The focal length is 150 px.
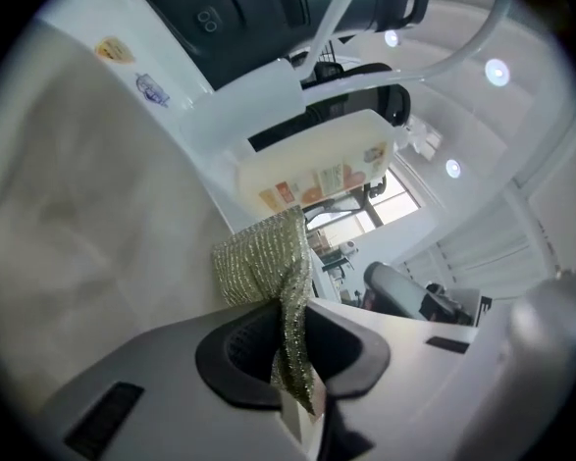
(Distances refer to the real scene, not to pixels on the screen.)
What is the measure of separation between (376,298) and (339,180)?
15.7cm

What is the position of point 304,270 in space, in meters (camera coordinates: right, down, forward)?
(0.012, 0.028, 0.101)

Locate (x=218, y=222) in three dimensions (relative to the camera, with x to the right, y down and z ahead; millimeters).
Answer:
(-64, -8, 128)

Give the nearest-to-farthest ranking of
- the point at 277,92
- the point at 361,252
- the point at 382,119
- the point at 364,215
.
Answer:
the point at 277,92 < the point at 382,119 < the point at 361,252 < the point at 364,215

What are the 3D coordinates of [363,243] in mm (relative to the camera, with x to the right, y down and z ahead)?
(2144, 380, 3914)

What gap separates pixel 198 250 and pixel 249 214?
3.87 inches

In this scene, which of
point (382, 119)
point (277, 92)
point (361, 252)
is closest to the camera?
point (277, 92)

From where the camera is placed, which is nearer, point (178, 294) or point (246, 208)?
point (178, 294)

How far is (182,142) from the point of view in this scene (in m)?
0.103

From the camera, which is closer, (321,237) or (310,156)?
(310,156)

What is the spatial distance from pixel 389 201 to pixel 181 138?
5661 millimetres

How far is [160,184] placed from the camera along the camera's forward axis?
0.305 ft

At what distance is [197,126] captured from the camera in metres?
0.103

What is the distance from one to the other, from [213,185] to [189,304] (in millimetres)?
116

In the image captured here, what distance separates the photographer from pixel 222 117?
0.335 ft

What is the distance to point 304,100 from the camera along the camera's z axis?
0.118 meters

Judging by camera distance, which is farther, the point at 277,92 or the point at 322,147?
the point at 322,147

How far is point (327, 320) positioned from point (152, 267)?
12.8cm

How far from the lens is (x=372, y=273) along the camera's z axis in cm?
12.9

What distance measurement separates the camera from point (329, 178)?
188 millimetres

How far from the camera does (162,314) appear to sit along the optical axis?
0.089 metres

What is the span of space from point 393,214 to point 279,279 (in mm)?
5397

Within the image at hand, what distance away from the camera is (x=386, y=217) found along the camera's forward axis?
14.013 feet
